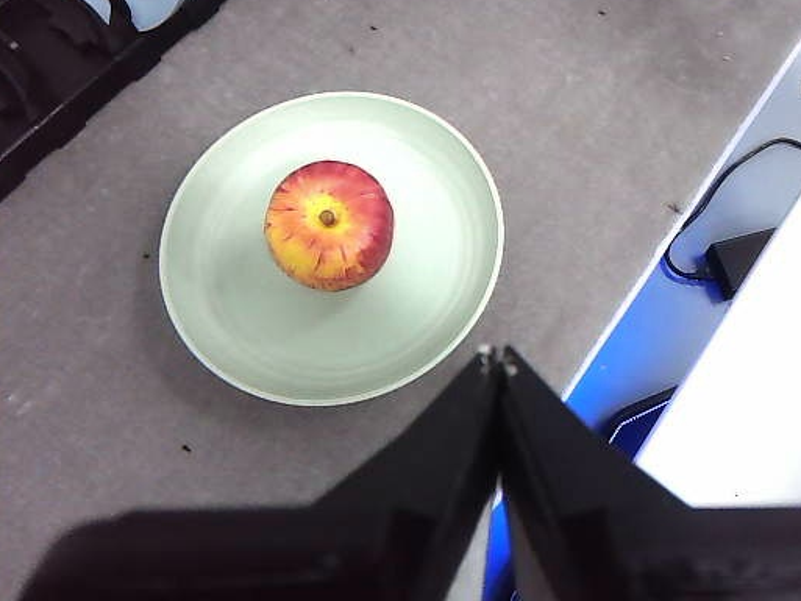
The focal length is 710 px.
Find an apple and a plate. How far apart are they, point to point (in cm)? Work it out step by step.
Apple: at (327, 225), depth ≈ 38.5 cm
Plate: at (289, 342), depth ≈ 41.5 cm
Gap in the image plane ≈ 7.4 cm
Depth gap = 41.5 - 38.5 = 3.0 cm
Straight-line distance = sqrt(gap in the image plane^2 + depth gap^2) = sqrt(7.4^2 + 3.0^2) = 8.0 cm
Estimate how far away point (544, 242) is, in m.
0.450
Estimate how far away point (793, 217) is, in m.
0.453
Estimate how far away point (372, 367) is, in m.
0.407
